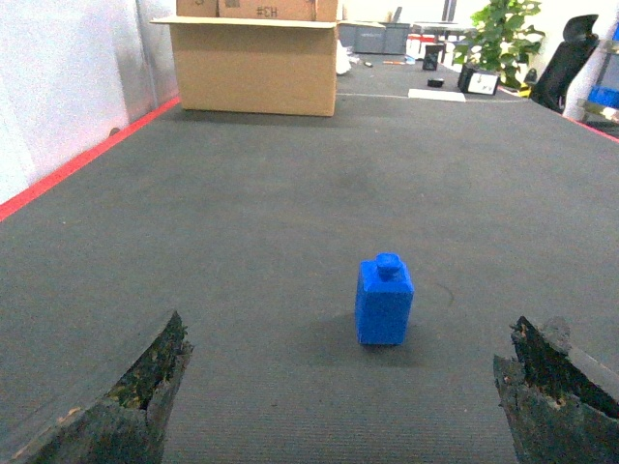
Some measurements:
| camera range to pixel 123,126 | 101.4 centimetres |
| pixel 503,169 observed depth | 84.0 centimetres |
| distance from pixel 366,110 to pixel 123,126 | 71.3 centimetres |
| camera-to-pixel 135,124 distance | 104.5 centimetres |
| Distance (pixel 513,154, pixel 242,302) | 79.4 centimetres |
| farthest of pixel 242,302 and pixel 366,110 | Pixel 366,110 |
| range to pixel 513,154 | 93.6 centimetres |
| camera depth of pixel 480,196 | 71.1 centimetres |
